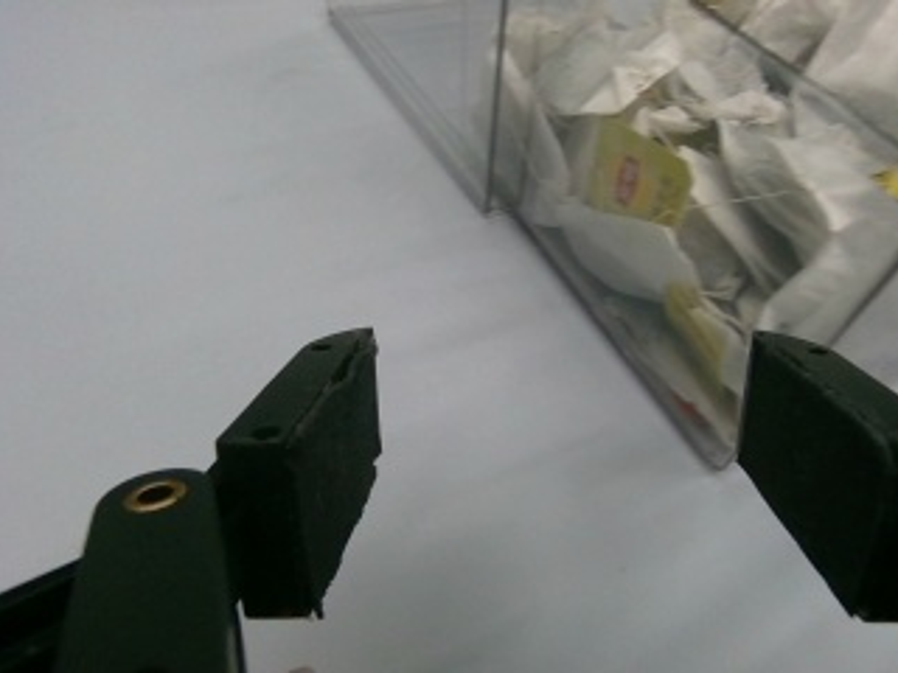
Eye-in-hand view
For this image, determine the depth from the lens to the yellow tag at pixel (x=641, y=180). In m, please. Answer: Estimated at 0.164m.
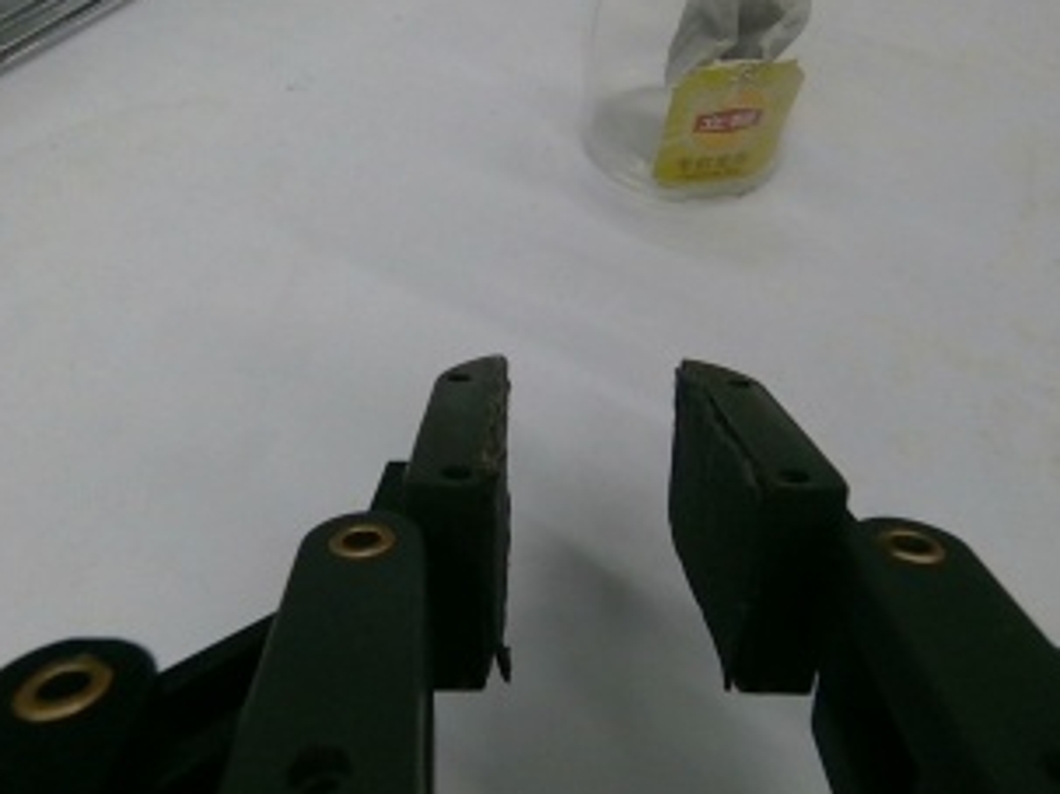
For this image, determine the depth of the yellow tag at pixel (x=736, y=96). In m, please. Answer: Estimated at 0.153m.
